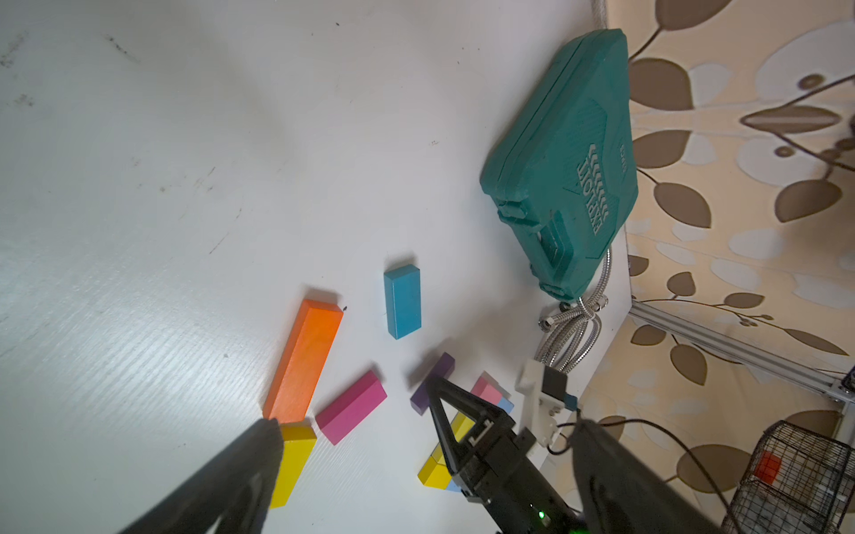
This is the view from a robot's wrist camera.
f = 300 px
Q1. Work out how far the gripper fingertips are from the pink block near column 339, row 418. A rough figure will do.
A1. Around 19 cm, I'd say.

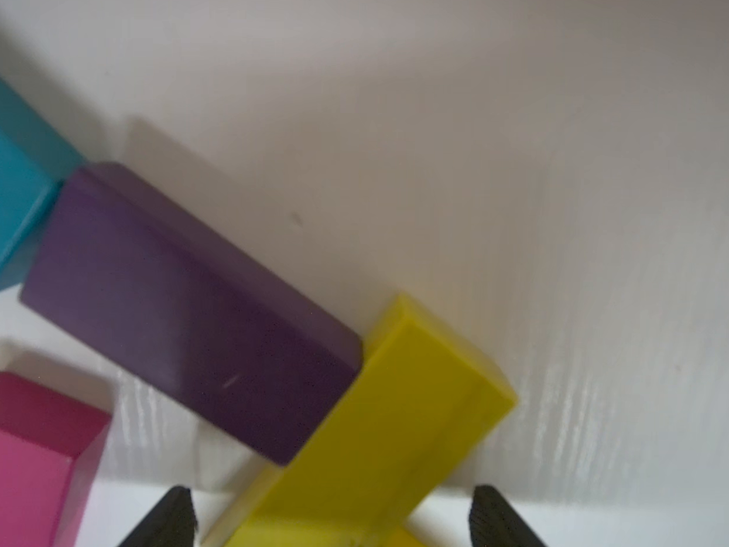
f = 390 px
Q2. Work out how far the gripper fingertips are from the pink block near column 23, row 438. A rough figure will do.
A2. Around 7 cm, I'd say.

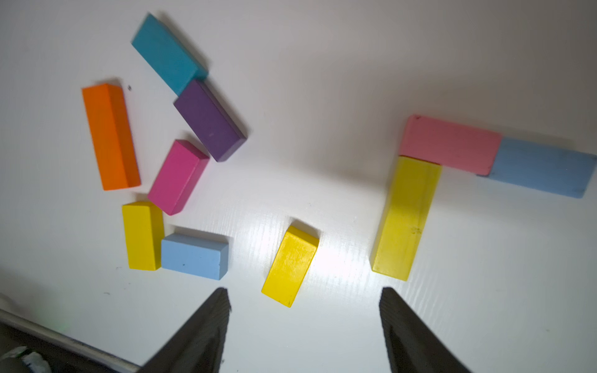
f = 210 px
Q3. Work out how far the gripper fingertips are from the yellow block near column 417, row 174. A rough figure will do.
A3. Around 12 cm, I'd say.

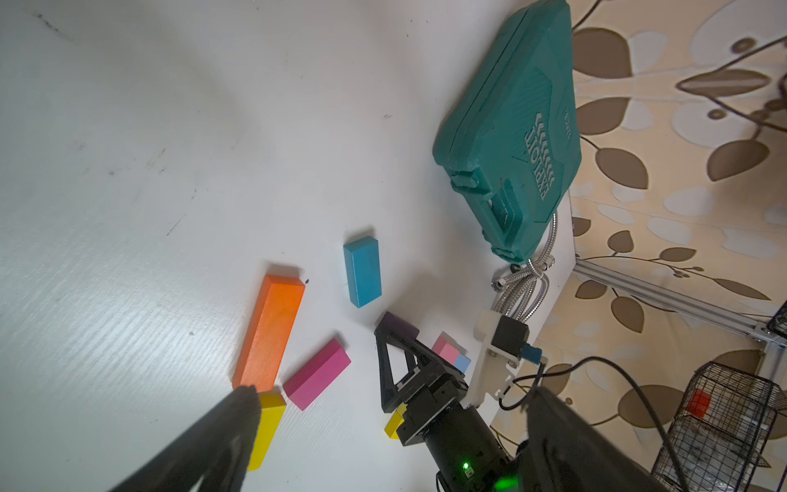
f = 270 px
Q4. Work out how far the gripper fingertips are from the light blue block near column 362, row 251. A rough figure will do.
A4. Around 16 cm, I'd say.

